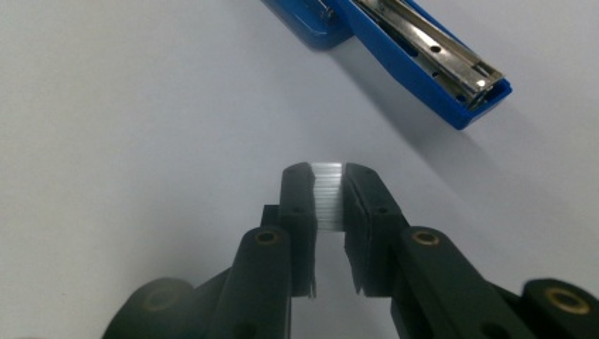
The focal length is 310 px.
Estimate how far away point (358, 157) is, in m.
0.149
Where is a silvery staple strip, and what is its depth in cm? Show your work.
Position in the image: (328, 192)
Edges: (326, 163), (326, 230)
Size in pixels = 230 - 163 = 67 px
Actual size ≈ 2.1 cm
Distance from the camera = focal length · actual size / size in pixels = 310 · 2.1 / 67 = 9.7 cm
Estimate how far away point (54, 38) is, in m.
0.185
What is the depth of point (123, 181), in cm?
15.1
